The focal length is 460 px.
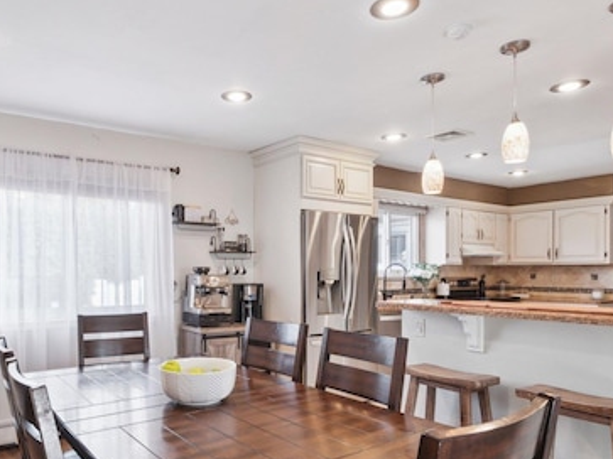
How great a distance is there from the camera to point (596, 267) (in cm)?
643

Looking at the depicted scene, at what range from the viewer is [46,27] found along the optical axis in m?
2.11

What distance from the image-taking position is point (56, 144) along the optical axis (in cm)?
331

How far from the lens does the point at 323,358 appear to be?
2023 mm

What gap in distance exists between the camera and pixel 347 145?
4474 mm

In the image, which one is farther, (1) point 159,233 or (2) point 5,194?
(1) point 159,233

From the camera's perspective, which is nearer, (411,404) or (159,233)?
(411,404)

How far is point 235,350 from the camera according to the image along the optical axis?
3.74 m

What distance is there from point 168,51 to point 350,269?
256cm

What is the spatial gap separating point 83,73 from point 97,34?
1.58 feet

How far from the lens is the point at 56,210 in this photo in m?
3.21

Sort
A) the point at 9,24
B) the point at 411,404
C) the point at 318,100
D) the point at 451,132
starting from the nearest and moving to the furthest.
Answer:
the point at 9,24 → the point at 411,404 → the point at 318,100 → the point at 451,132

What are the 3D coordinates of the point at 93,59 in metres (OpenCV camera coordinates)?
(-1.17, -0.92, 2.46)

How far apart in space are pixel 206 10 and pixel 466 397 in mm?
2213

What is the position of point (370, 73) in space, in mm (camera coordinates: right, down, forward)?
(333, -887, 2911)

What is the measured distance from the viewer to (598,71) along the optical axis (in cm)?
311

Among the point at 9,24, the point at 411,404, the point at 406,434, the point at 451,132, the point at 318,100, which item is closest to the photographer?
the point at 406,434

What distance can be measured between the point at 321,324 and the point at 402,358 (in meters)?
2.44

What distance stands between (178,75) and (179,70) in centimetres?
7

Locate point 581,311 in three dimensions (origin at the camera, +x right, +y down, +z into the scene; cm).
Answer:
(129, 41, 247)

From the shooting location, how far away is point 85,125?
3.47m

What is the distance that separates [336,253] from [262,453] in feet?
10.2
